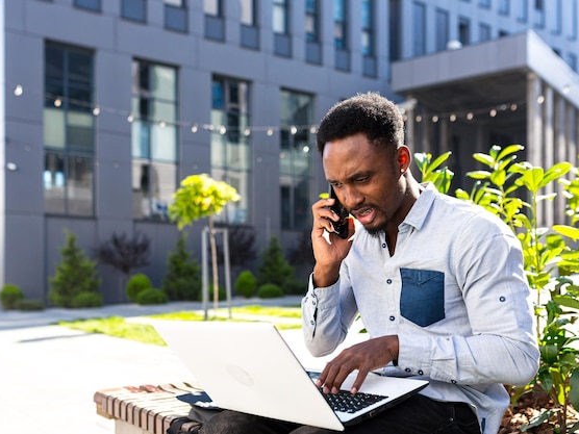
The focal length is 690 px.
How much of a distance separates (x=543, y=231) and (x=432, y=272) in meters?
1.31

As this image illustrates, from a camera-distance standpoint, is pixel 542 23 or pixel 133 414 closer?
pixel 133 414

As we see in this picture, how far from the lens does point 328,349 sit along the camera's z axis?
2.41 meters

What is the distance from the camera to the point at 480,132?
30.1 m

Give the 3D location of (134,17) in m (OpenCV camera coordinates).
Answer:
(-4.85, -6.27, 21.76)

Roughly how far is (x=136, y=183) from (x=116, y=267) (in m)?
2.88

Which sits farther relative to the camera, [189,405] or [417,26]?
[417,26]

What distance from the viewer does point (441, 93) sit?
2477 centimetres

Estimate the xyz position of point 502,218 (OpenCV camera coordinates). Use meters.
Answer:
(1.23, 0.01, 4.03)

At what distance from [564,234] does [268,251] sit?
20510mm

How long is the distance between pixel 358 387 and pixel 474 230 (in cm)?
56

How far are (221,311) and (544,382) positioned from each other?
12844 millimetres

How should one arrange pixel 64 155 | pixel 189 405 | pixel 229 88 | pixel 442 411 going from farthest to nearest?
pixel 229 88
pixel 64 155
pixel 189 405
pixel 442 411

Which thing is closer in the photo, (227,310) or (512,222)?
(512,222)

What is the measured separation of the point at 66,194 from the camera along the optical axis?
2019 centimetres

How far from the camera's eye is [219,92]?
2370 centimetres

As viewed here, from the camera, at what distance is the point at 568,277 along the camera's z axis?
10.0 feet

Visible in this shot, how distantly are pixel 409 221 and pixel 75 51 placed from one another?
2035 cm

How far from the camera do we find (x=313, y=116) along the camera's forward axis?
25861mm

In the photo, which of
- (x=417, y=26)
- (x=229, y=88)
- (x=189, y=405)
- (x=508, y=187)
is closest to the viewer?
(x=189, y=405)

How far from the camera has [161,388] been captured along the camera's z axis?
10.5 feet

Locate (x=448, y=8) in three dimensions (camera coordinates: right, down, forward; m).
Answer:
(6.72, -8.82, 29.40)

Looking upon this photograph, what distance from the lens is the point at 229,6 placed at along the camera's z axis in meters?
23.9
